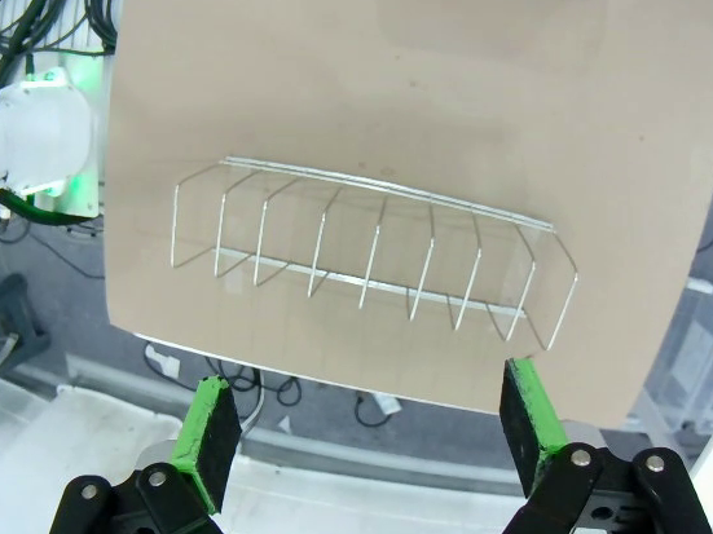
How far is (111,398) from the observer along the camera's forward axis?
1740 mm

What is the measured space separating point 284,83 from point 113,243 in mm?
249

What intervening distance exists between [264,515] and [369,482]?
0.417 metres

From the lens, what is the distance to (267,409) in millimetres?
1653

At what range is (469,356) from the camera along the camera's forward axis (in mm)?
435

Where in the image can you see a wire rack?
(372, 248)

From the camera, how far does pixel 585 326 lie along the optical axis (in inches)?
15.94

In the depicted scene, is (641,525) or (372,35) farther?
(372,35)

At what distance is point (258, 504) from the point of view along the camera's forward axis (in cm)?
146.0

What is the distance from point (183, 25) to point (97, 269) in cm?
148.8

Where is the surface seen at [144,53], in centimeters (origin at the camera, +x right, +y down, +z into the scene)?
(-21.0, -20.8, 39.5)

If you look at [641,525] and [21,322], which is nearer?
[641,525]

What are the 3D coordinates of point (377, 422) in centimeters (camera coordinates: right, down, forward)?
(6.9, 55.0, 160.3)

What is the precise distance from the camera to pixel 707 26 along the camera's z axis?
308mm

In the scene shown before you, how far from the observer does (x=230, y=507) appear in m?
1.423

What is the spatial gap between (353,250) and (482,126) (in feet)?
0.518

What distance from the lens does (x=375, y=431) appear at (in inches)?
63.43

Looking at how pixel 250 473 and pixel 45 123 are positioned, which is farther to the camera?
pixel 250 473
